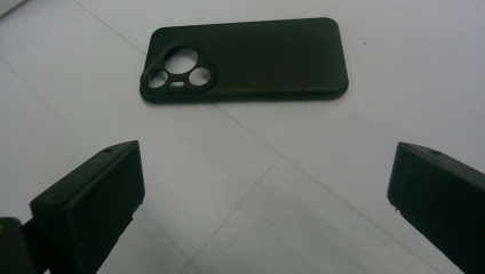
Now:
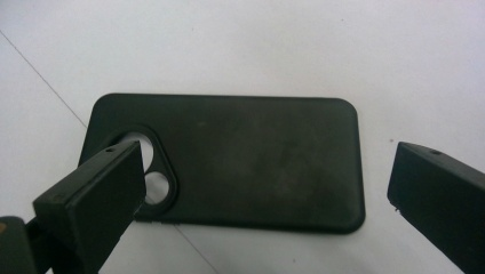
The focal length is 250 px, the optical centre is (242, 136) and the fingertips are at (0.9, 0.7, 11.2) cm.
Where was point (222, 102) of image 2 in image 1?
[243, 25]
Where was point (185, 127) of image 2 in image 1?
[219, 41]
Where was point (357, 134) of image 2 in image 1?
[339, 37]
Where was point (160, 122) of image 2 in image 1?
[201, 40]
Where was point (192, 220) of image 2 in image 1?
[228, 94]
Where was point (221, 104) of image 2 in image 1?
[242, 26]
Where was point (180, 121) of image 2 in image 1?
[214, 38]
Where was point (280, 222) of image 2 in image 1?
[289, 90]
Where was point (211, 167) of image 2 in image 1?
[238, 62]
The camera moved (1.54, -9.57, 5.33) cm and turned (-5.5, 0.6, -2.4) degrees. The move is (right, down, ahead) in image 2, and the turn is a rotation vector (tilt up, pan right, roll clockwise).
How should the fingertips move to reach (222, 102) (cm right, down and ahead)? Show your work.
Same point in image 1: (243, 25)
Lens distortion: small
Without the rotation = (243, 25) rotated by (5.5, -0.6, 2.4) degrees = (246, -5)
Parallax in y = -5 - 102 = -107 px
Pixels from centre = -5 - 136 = -141 px
Depth = (focal length * move down - pixels from centre * move ahead) / parallax = (250 * (-9.57) - (-141) * 5.33) / (-107) = (-2392.5 - (-751.53)) / (-107) = -1640.97 / (-107) = 15.3 cm
Right of the camera = (x - centre x) * depth / focal length = (222 - 242) * 15.3 / 250 = -1.2 cm
Down from the camera = (y - centre y) * depth / focal length = (102 - 136) * 15.3 / 250 = -2.1 cm
Offset = (right, down, depth) - fingertips = (-1.2, -2.1, 15.3) - (0.9, 0.7, 11.2) = (-2.1, -2.8, 4.1) cm
Between the fingers? no
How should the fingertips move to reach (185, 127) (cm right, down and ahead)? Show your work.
Same point in image 1: (219, 41)
Lens distortion: small
Without the rotation = (219, 41) rotated by (5.5, -0.6, 2.4) degrees = (220, 11)
Parallax in y = 11 - 127 = -116 px
Pixels from centre = 11 - 136 = -125 px
Depth = (focal length * move down - pixels from centre * move ahead) / parallax = (250 * (-9.57) - (-125) * 5.33) / (-116) = (-2392.5 - (-666.25)) / (-116) = -1726.25 / (-116) = 14.9 cm
Right of the camera = (x - centre x) * depth / focal length = (185 - 242) * 14.9 / 250 = -3.4 cm
Down from the camera = (y - centre y) * depth / focal length = (127 - 136) * 14.9 / 250 = -0.5 cm
Offset = (right, down, depth) - fingertips = (-3.4, -0.5, 14.9) - (0.9, 0.7, 11.2) = (-4.3, -1.2, 3.7) cm
Between the fingers? no
